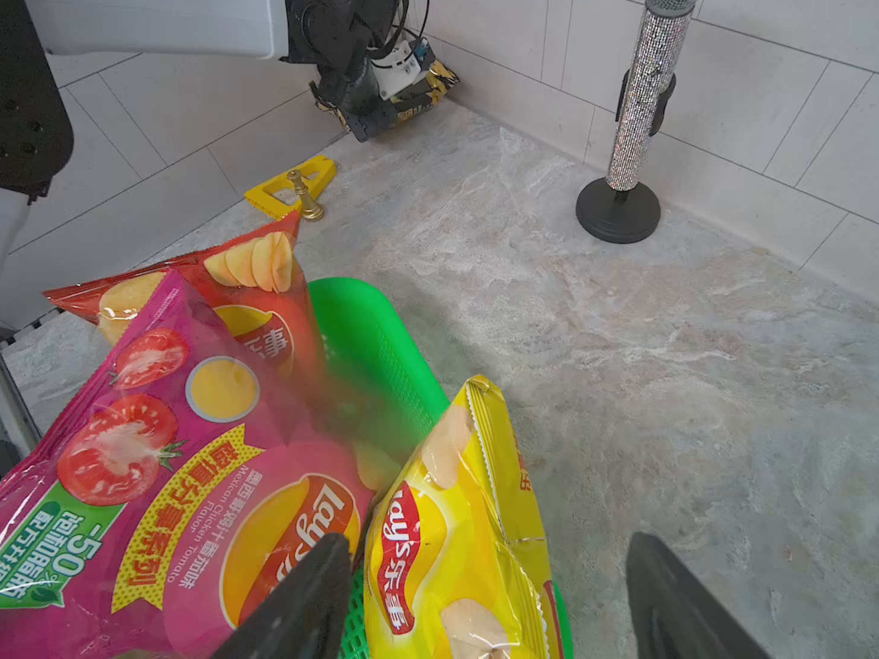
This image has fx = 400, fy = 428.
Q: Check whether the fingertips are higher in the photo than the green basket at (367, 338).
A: No.
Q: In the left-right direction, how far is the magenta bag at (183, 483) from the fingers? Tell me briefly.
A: Approximately 178 mm to the left.
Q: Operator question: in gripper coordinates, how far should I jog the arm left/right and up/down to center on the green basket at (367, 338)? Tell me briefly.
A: It's 124 mm to the left and 108 mm down.
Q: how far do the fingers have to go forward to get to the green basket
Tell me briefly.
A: It's 293 mm.
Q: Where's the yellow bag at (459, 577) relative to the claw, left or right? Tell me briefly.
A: Should be left.
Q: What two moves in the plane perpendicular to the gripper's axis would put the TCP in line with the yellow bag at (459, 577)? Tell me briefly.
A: Move 15 mm to the left and 107 mm down.
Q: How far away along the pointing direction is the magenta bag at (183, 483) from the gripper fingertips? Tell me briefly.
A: The magenta bag at (183, 483): 106 mm.
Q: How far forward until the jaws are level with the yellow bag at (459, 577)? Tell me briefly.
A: 63 mm in the pointing direction.
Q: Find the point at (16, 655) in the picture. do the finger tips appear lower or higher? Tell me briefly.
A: In the picture, the finger tips appear higher than the point at (16, 655).
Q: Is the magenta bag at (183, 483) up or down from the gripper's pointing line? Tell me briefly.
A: It's down in the gripper's frame.
